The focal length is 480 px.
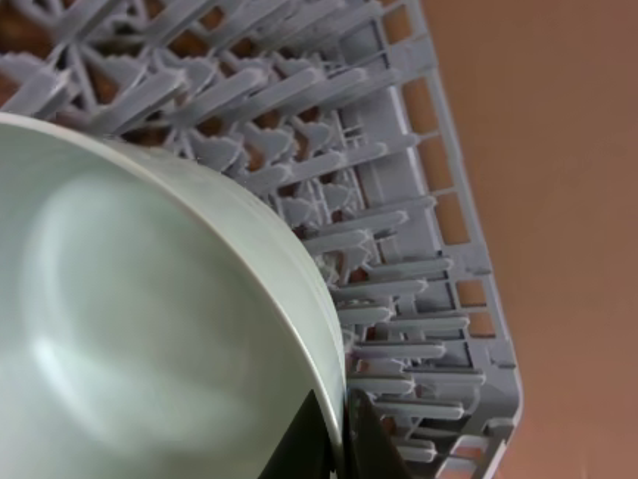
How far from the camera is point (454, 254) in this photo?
442 millimetres

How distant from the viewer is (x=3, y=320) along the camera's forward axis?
13.4cm

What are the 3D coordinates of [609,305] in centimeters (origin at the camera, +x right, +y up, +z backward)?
(27.6, -6.3, -44.2)

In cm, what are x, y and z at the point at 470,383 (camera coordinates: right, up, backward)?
(13.7, -13.0, -42.6)

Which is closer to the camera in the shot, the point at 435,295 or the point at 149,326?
the point at 149,326

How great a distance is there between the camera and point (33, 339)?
14.0 centimetres

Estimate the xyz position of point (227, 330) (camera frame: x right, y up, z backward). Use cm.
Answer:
(-2.6, -2.7, -14.0)

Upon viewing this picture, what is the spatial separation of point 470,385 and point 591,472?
21.2 centimetres

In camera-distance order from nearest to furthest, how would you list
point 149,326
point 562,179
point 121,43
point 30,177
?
point 30,177, point 149,326, point 121,43, point 562,179

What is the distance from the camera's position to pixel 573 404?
19.35 inches

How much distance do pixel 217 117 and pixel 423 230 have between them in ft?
0.71

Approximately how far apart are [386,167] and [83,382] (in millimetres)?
346

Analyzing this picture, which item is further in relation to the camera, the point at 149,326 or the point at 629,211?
the point at 629,211

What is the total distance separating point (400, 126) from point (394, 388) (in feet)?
0.75

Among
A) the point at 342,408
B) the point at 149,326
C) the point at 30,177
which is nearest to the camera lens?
the point at 342,408

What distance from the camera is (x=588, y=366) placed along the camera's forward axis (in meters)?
0.47

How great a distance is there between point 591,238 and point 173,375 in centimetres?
41.1

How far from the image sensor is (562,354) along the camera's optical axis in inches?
18.87

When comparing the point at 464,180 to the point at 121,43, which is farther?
the point at 464,180

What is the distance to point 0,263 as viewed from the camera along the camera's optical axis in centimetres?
13.0

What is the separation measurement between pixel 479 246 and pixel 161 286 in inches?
13.67

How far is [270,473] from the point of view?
61mm

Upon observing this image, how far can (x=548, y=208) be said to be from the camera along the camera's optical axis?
1.445ft
